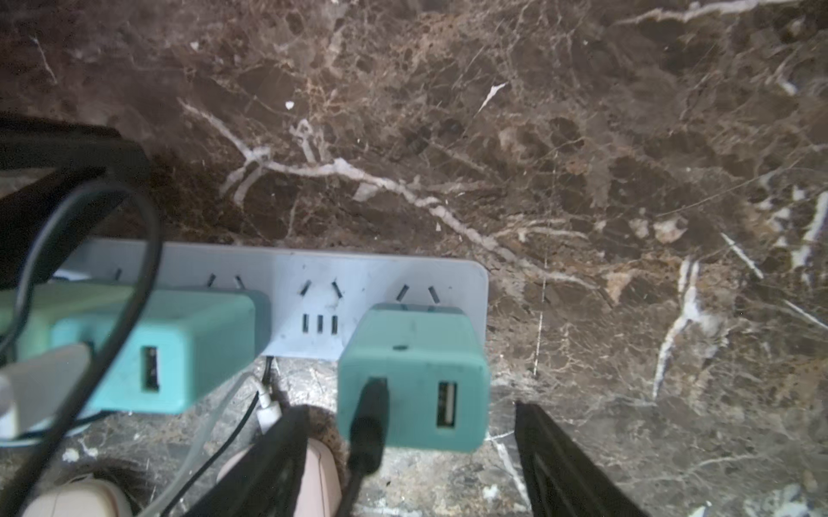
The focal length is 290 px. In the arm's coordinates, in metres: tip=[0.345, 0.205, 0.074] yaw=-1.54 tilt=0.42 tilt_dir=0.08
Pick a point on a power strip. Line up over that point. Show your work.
Power strip: at (323, 288)
Going straight down, the gripper lands at: (416, 352)
Gap right in the picture ≈ -0.040 m
Gap up in the picture ≈ 0.036 m
Picture right, in the arm's axes = (cos(yaw), sin(yaw)) = (cos(-1.54), sin(-1.54)) = (0.031, -1.000)
Picture up, in the arm's axes = (-sin(yaw), cos(yaw)) = (1.000, 0.031)
Move = gap right × picture right + gap up × picture up = -0.040 × (0.031, -1.000) + 0.036 × (1.000, 0.031) = (0.035, 0.041) m
Goal = tip + move = (0.345, 0.205) + (0.035, 0.041) = (0.380, 0.246) m
Length of the move = √(0.035² + 0.041²) = 0.054 m
Lined up before the move (within 0.02 m)? 0.054 ≥ 0.02, so no
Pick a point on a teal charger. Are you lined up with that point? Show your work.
Teal charger: at (199, 334)
Going straight down, the gripper lands at: (416, 352)
Gap right in the picture ≈ -0.065 m
Gap up in the picture ≈ 0.028 m
Picture right, in the arm's axes = (cos(yaw), sin(yaw)) = (cos(-1.54), sin(-1.54)) = (0.031, -1.000)
Picture up, in the arm's axes = (-sin(yaw), cos(yaw)) = (1.000, 0.031)
Move = gap right × picture right + gap up × picture up = -0.065 × (0.031, -1.000) + 0.028 × (1.000, 0.031) = (0.026, 0.066) m
Goal = tip + move = (0.345, 0.205) + (0.026, 0.066) = (0.371, 0.271) m
Length of the move = √(0.026² + 0.066²) = 0.071 m
Lined up (within 0.02 m)? 0.071 ≥ 0.02, so no
